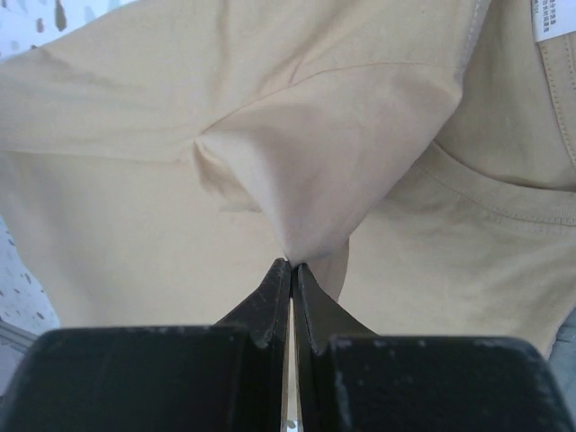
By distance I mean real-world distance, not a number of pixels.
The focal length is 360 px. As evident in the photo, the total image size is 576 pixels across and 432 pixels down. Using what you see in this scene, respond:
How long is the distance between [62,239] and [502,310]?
48.6 cm

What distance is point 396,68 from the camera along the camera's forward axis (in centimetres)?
18.9

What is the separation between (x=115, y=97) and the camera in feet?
0.988

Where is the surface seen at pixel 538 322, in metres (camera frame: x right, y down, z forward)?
(0.135, 0.056, 0.194)

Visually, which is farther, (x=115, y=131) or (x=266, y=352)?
(x=115, y=131)

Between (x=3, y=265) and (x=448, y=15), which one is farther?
(x=3, y=265)

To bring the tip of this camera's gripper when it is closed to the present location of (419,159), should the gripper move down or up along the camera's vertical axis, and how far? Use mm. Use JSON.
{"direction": "up", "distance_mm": 55}

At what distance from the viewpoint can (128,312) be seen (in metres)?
0.448

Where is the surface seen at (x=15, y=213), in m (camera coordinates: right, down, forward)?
(-0.383, -0.011, 0.479)

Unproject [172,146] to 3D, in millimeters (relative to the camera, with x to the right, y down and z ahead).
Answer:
(-100, -62, 289)

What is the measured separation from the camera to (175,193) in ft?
1.033

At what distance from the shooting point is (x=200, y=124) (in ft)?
0.881

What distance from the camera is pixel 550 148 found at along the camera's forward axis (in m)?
0.180

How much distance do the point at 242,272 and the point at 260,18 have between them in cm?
20.1

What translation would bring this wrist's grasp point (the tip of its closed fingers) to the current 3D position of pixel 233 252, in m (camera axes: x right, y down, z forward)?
(-0.053, 0.009, 0.164)

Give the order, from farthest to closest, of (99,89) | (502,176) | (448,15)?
1. (99,89)
2. (502,176)
3. (448,15)

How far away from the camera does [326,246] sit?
14.8 centimetres

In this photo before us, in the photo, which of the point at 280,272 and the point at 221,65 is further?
the point at 221,65

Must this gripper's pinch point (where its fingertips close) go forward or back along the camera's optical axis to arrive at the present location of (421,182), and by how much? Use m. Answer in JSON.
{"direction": "forward", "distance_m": 0.067}

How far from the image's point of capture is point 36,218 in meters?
0.456

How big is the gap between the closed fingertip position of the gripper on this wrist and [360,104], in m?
0.094

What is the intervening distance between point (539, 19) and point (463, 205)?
0.097 m

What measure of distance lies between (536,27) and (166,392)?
210mm

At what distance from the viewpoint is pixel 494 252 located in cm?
21.0

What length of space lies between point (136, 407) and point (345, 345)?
0.019 metres

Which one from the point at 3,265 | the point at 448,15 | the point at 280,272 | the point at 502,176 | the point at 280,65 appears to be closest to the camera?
the point at 280,272

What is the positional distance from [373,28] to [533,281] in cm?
16.5
